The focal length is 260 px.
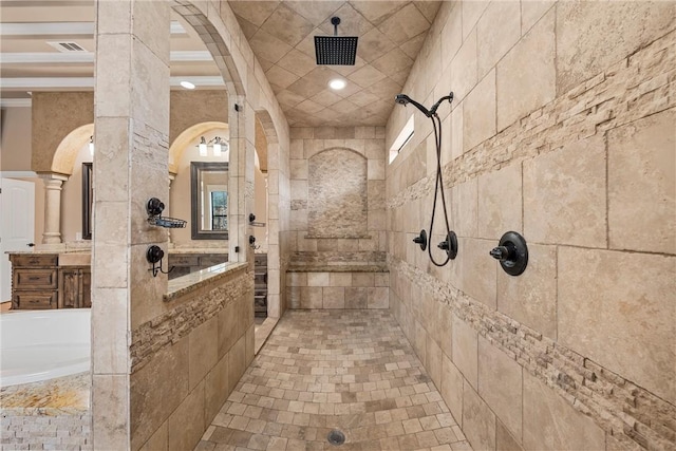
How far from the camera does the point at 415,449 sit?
1.47 m

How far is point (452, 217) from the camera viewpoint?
5.48ft

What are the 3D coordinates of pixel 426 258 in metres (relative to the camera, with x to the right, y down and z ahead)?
(0.75, 0.28, 2.20)

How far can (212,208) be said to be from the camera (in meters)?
4.00

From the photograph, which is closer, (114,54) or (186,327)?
(114,54)

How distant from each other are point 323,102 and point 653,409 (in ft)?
11.5

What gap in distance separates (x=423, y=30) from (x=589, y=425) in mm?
2521

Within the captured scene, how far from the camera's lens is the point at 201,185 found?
13.1 ft

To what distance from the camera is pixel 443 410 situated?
173 centimetres

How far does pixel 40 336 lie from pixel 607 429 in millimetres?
3559

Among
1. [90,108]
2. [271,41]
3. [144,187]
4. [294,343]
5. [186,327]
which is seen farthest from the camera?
[90,108]

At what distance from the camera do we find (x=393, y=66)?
2.53 meters

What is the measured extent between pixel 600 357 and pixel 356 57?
2635 mm

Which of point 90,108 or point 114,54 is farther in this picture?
point 90,108

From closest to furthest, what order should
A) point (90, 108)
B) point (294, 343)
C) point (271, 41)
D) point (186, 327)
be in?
1. point (186, 327)
2. point (271, 41)
3. point (294, 343)
4. point (90, 108)

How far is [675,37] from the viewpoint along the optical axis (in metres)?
0.58

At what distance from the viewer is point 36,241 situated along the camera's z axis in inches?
169

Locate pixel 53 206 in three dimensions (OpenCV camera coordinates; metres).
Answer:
(-4.33, -0.29, 3.94)

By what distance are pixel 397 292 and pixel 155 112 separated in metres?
2.93

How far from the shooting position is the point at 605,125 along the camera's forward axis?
28.9 inches

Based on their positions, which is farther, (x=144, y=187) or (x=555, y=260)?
(x=144, y=187)

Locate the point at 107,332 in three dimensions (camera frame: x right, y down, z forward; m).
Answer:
(-0.92, 0.42, 1.03)

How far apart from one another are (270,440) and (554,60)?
7.38 feet
